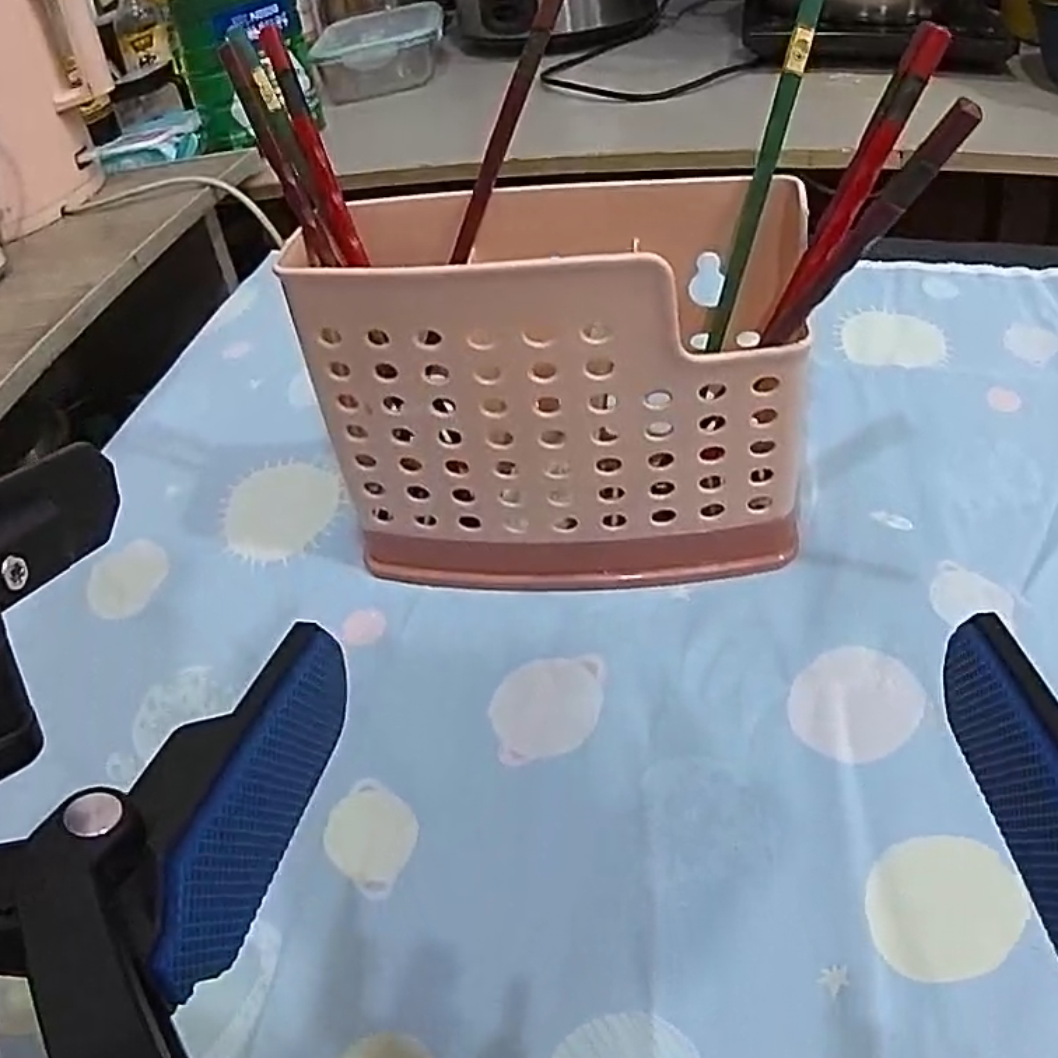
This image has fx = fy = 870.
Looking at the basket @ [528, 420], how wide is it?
Edge to edge, the basket @ [528, 420] spans 17.8 centimetres.
